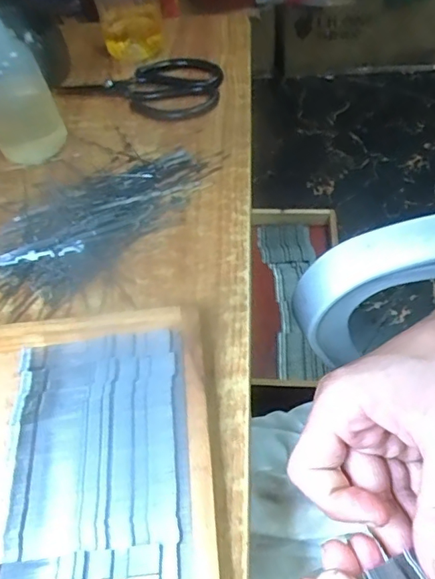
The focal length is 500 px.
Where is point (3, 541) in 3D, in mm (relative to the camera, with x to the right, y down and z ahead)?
(-115, 136, 266)

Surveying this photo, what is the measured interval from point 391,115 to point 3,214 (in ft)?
5.404

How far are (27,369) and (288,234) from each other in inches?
35.16

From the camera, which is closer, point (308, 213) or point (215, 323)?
point (215, 323)

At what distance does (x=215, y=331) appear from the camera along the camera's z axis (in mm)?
348

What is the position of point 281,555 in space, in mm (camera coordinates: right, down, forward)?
(55, 229, 427)

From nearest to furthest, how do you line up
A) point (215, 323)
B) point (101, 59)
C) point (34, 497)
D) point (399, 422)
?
1. point (399, 422)
2. point (34, 497)
3. point (215, 323)
4. point (101, 59)

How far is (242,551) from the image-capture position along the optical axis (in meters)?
0.262

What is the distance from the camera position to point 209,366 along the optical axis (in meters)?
0.333

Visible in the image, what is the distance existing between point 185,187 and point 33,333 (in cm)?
18.6

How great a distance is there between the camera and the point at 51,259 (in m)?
0.391

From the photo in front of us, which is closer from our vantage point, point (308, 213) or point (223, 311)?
point (223, 311)

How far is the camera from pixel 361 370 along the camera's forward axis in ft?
0.790

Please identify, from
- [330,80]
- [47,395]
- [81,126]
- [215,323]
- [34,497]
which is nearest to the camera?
[34,497]

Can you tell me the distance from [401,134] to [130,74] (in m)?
1.375

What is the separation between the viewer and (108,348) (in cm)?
33.5

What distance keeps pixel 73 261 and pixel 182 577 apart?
237mm

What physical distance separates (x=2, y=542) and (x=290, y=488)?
21.2cm

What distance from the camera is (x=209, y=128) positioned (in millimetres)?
487

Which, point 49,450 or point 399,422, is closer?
point 399,422

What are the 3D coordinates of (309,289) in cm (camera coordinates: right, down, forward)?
(9.4, 0.0, 51.7)

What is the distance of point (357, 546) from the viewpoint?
223mm

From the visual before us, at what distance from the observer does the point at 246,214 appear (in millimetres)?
418
